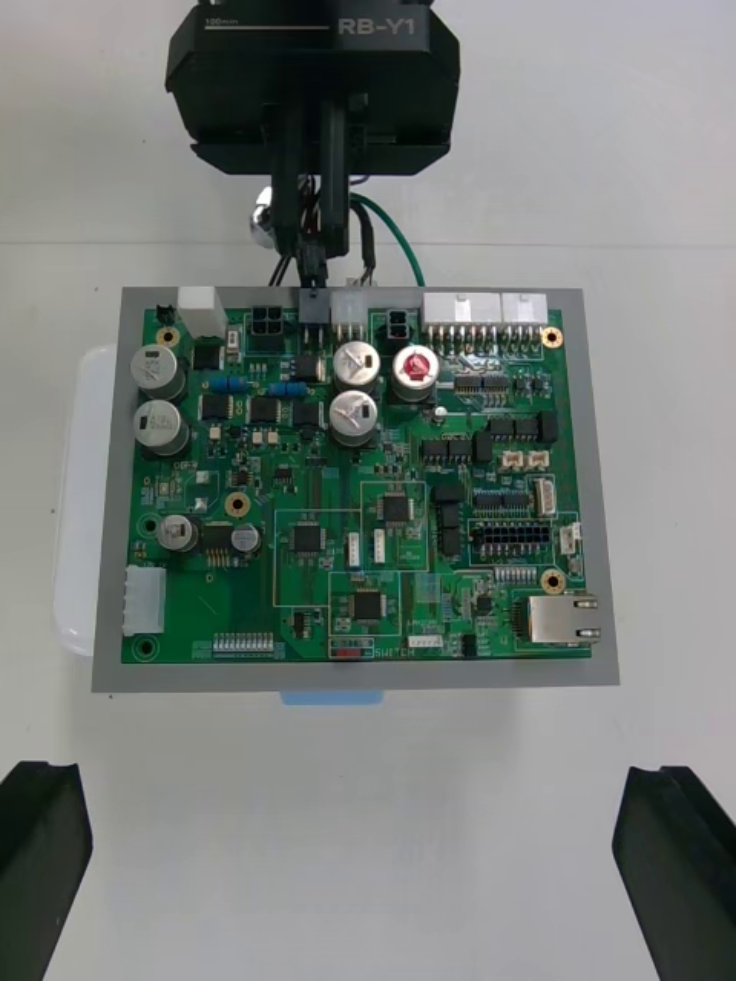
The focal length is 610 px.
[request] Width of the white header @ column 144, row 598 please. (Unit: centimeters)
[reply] 1.3
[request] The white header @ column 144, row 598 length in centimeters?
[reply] 2.3
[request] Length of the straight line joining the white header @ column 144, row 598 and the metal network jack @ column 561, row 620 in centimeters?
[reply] 14.5
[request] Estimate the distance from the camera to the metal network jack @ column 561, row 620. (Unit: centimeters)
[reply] 20.5
